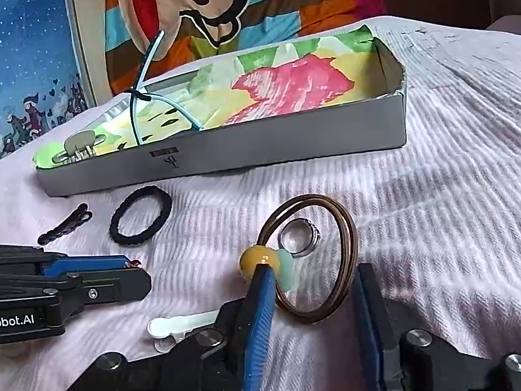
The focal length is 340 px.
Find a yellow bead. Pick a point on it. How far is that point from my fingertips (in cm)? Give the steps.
Where the fingertips would meet: pixel (311, 281), depth ≈ 12.9 cm
Yellow bead: pixel (256, 255), depth ≈ 14.4 cm
Forward = object depth - fingertip depth = 14.4 - 12.9 = 1.5 cm
Right of the fingertips ≈ -2.4 cm
Down from the fingertips ≈ -0.7 cm
Total distance = √(forward² + right² + down²) = √(1.5² + (-2.4)² + (-0.7)²) = 2.9 cm
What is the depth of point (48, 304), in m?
0.100
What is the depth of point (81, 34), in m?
1.134
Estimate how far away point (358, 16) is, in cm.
134.7
